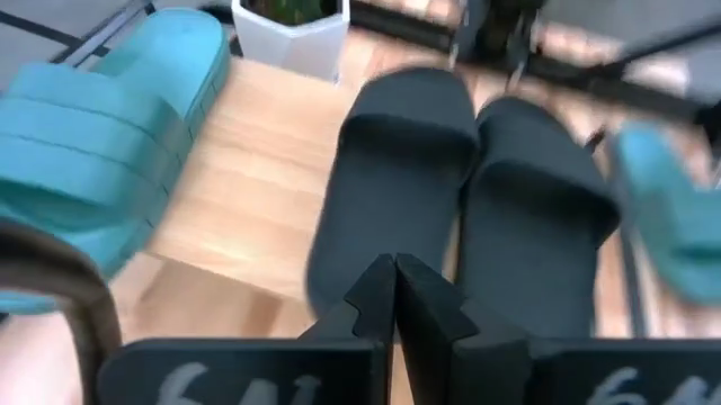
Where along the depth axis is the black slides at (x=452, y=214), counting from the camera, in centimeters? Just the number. 23.7
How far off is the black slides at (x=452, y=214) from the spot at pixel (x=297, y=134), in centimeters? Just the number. 13.9
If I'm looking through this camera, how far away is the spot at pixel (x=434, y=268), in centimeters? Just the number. 21.6
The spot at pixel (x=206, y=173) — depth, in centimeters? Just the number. 26.5
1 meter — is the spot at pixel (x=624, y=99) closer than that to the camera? Yep.
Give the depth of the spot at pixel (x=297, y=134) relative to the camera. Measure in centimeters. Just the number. 29.3
